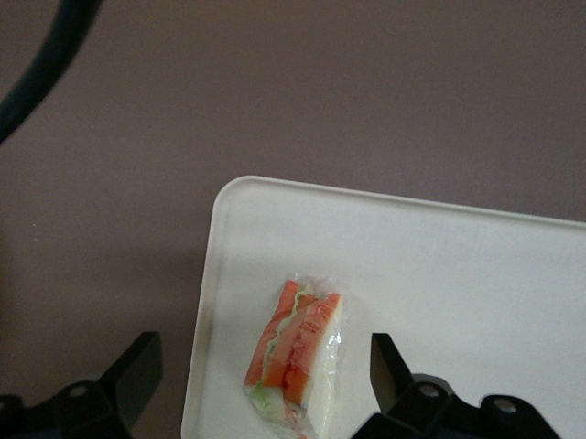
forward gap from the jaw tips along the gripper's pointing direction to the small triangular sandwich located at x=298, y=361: 7.8 cm
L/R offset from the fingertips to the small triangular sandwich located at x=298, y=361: Right 1.4 cm
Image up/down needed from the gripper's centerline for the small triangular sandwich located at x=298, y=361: Down
